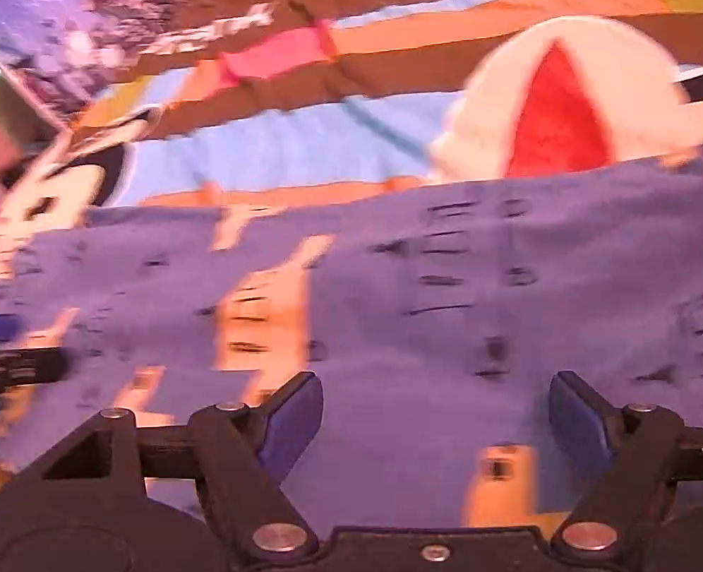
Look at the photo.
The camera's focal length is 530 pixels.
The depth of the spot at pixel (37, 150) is 114 cm.
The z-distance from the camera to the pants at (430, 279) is 20 cm.
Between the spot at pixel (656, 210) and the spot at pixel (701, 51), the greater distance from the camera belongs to the spot at pixel (701, 51).
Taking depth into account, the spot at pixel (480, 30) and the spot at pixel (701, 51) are 16 cm apart.
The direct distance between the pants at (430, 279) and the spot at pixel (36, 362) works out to 22 cm.
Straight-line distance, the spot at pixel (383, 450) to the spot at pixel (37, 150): 133 cm.
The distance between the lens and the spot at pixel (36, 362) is 25 cm.
